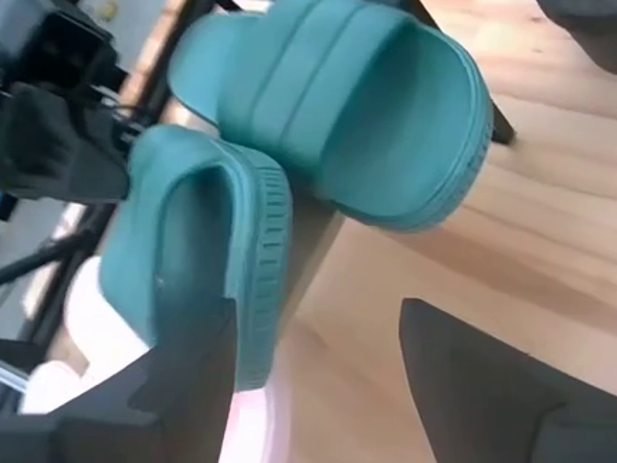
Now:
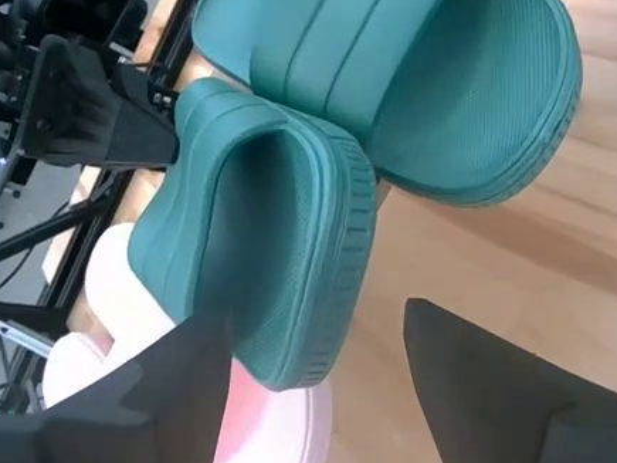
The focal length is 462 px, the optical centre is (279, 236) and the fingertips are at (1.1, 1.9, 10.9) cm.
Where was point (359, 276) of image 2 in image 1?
[280, 286]
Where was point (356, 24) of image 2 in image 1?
[306, 78]
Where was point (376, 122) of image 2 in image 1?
[324, 162]
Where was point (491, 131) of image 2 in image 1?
[420, 166]
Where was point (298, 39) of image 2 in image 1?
[258, 88]
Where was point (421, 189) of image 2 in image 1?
[366, 218]
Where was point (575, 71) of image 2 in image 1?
[483, 115]
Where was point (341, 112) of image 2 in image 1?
[294, 153]
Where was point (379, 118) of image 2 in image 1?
[326, 158]
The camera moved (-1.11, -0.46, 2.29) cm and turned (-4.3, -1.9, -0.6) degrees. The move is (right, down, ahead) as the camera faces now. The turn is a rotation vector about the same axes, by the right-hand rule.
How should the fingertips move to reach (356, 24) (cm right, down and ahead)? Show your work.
Match in image 1: (306, 78)
Lens distortion: small
Corrected for the turn = (306, 78) rotated by (4.3, 1.9, 0.6) degrees = (324, 38)
Disparity in x = 324 - 356 = -32 px
Pixels from centre = 324 - 279 = 45 px
Depth = (focal length · move right - pixels from centre · move ahead) / disparity = (462 · (-1.11) - 45 · 2.29) / (-32) = (-512.82 - 103.05) / (-32) = -615.87 / (-32) = 19.2 cm
Right of the camera = (x - centre x) · depth / focal length = (356 - 279) · 19.2 / 462 = 3.2 cm
Down from the camera = (y - centre y) · depth / focal length = (24 - 236) · 19.2 / 462 = -8.8 cm
Offset = (right, down, depth) - fingertips = (3.2, -8.8, 19.2) - (1.1, 1.9, 10.9) = (2.1, -10.7, 8.3) cm
Between the fingers? no
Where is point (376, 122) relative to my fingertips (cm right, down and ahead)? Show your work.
Match in image 1: (324, 162)
Lens distortion: small
Corrected for the turn = (324, 162) rotated by (4.3, 1.9, 0.6) degrees = (341, 126)
Disparity in x = 341 - 376 = -35 px
Pixels from centre = 341 - 279 = 62 px
Depth = (focal length · move right - pixels from centre · move ahead) / disparity = (462 · (-1.11) - 62 · 2.29) / (-35) = (-512.82 - 141.98) / (-35) = -654.8 / (-35) = 18.7 cm
Right of the camera = (x - centre x) · depth / focal length = (376 - 279) · 18.7 / 462 = 3.9 cm
Down from the camera = (y - centre y) · depth / focal length = (122 - 236) · 18.7 / 462 = -4.6 cm
Offset = (right, down, depth) - fingertips = (3.9, -4.6, 18.7) - (1.1, 1.9, 10.9) = (2.8, -6.5, 7.8) cm
Between the fingers? no
